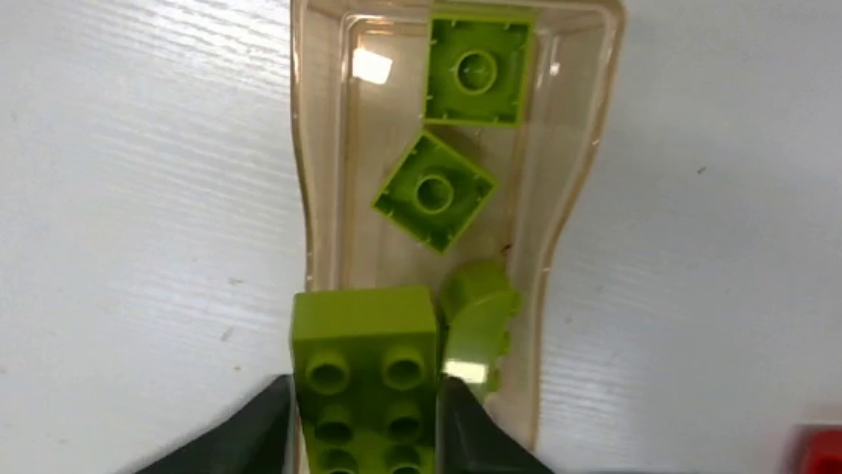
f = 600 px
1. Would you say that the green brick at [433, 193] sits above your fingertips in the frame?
Yes.
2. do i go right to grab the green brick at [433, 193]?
Yes.
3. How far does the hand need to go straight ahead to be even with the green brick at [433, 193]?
0.084 meters.
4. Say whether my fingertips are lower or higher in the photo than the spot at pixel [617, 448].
Higher.
